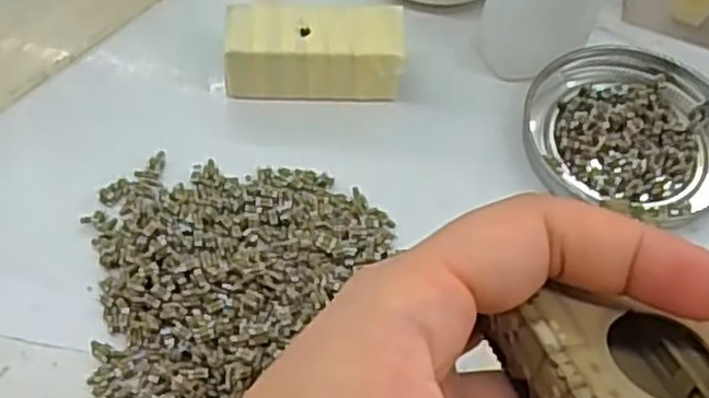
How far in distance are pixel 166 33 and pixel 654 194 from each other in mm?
197

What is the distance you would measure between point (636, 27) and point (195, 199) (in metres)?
0.199

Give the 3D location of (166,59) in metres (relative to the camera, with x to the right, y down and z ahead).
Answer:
(-0.074, -0.054, 0.316)

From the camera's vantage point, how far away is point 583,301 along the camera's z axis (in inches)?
7.01

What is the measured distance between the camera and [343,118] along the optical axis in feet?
1.013

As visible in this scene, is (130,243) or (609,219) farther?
(130,243)

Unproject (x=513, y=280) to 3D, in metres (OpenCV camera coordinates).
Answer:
(0.032, 0.017, 0.163)

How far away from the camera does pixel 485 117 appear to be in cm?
30.9

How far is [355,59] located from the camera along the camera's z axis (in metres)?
0.291

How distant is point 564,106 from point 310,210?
0.361 ft

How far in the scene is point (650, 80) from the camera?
1.057ft

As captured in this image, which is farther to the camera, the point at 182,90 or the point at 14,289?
the point at 182,90

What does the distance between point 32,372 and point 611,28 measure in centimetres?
26.1

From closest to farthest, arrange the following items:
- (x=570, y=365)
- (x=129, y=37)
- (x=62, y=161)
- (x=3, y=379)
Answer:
(x=570, y=365)
(x=3, y=379)
(x=62, y=161)
(x=129, y=37)

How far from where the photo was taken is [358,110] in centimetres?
31.1

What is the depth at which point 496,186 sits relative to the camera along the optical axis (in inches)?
11.81

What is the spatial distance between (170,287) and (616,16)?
0.715 ft

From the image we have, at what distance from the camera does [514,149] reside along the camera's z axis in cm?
30.4

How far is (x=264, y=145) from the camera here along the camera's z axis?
0.980 feet

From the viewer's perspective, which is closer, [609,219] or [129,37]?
[609,219]

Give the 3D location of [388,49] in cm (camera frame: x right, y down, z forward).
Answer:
(1.2, -5.3, 29.2)

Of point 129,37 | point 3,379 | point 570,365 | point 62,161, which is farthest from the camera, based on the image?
point 129,37

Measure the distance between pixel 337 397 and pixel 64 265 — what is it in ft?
0.521
